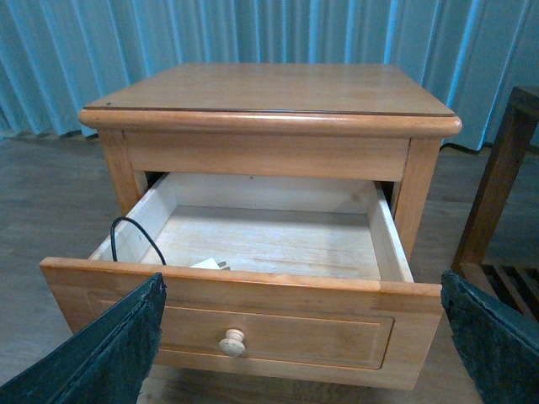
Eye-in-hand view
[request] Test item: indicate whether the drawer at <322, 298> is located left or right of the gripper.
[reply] right
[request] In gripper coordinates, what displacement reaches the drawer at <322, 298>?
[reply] 3.7 cm right; 14.3 cm down; 13.4 cm forward
